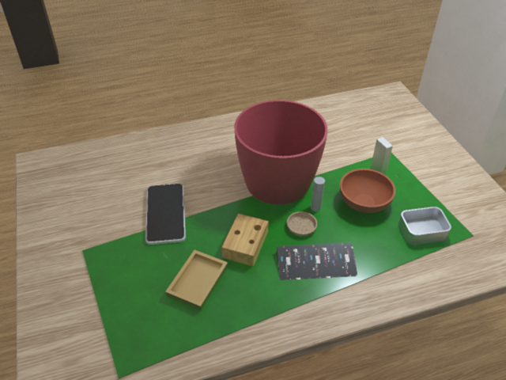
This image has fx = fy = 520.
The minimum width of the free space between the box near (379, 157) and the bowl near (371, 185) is 1.2 centimeters.
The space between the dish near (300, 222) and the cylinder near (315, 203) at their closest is 2.1 centimeters.
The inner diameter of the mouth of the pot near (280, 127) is 17.1 centimeters.
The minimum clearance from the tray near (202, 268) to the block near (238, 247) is 1.6 centimeters.
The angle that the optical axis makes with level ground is 45°.
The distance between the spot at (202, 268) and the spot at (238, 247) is 7.4 centimeters.
